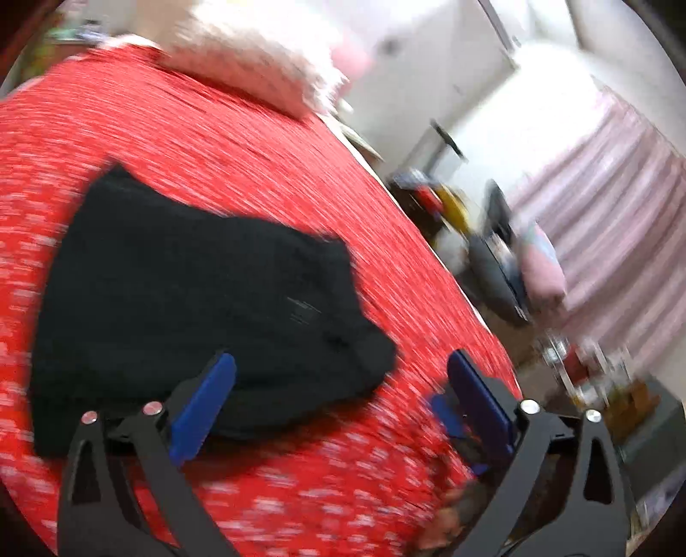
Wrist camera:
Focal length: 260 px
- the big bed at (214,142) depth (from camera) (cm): 42.8
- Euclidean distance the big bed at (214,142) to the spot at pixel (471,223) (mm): 1691
